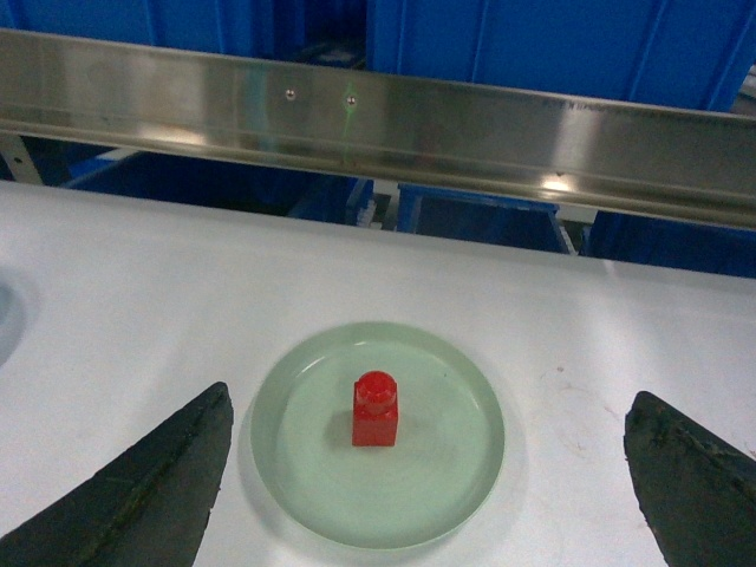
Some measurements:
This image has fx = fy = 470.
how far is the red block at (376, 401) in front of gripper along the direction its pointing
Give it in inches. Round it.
Estimated 6 in.
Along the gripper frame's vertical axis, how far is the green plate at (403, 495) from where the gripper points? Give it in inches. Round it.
Shift 8 in down.
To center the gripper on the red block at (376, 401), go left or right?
Going by the photo, left.
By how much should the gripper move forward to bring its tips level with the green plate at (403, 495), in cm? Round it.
Looks like 13 cm.
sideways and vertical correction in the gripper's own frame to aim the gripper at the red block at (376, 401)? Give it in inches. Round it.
Go 1 in left and 6 in down.
